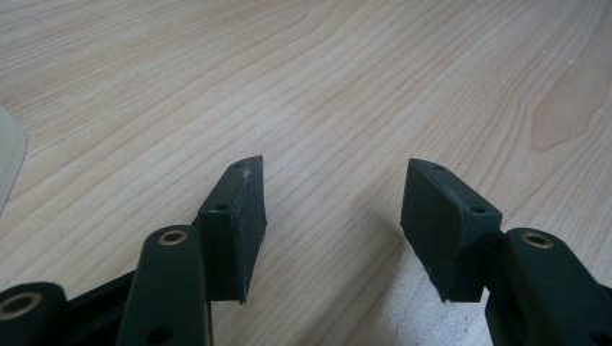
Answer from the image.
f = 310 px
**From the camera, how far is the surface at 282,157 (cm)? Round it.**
12

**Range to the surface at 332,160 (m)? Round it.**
0.12

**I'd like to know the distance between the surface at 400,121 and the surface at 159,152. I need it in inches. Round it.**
4

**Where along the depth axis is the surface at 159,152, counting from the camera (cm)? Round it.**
12

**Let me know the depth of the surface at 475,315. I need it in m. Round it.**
0.10

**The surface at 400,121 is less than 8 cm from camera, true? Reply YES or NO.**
NO.

